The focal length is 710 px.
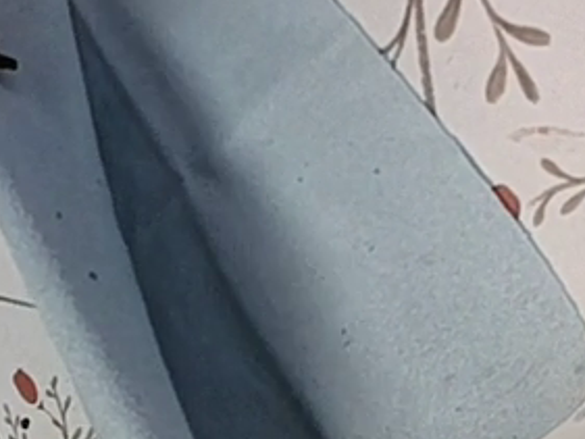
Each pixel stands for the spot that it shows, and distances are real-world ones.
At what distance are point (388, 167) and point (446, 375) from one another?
3.1cm

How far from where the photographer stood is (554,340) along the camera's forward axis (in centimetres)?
9.0

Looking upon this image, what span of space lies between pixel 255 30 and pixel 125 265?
0.148 feet

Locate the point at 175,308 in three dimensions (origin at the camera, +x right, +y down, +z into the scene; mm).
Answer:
(-19, 15, 117)

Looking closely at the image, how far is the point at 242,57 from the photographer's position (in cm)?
11.7

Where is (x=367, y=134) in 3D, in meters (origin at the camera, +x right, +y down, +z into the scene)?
(0.011, -0.013, 0.105)

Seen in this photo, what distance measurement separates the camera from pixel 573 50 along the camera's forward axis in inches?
3.60

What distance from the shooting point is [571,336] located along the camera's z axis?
8.9 cm

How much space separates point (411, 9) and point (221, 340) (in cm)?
6.0

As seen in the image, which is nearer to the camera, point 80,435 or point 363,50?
point 363,50

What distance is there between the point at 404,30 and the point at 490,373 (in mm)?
51

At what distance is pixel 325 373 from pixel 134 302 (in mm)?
33

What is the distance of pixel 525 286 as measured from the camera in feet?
0.305

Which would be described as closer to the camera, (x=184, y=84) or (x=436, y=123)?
(x=436, y=123)

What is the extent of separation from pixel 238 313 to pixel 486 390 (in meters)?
0.041

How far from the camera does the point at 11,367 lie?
0.141 m

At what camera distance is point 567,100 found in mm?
92

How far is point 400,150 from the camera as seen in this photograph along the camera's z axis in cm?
10.3

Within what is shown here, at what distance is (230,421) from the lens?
111 millimetres

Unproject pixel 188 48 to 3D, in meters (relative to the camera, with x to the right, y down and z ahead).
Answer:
(-0.018, -0.030, 0.123)

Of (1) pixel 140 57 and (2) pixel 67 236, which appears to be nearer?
(2) pixel 67 236
